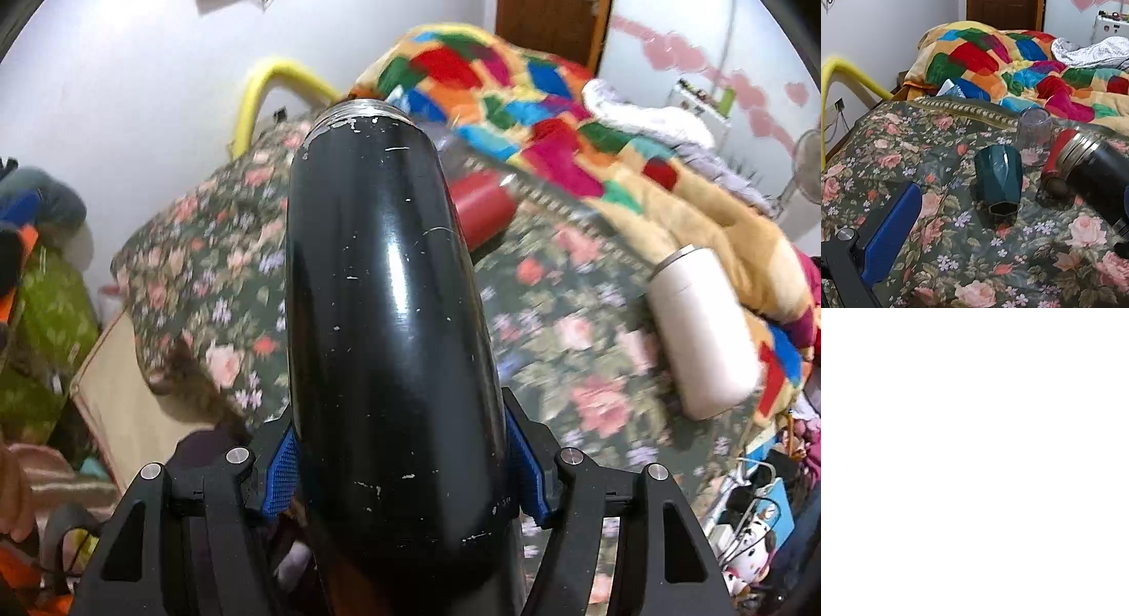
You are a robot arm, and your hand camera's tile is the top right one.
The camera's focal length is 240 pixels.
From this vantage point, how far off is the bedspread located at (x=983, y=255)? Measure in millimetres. 306 millimetres.
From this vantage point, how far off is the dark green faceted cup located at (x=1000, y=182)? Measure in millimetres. 325 millimetres.
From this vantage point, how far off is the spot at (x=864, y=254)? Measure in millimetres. 77 millimetres.
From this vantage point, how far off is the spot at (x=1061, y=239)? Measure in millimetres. 307 millimetres.
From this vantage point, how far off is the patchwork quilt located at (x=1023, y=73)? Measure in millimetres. 896 millimetres.
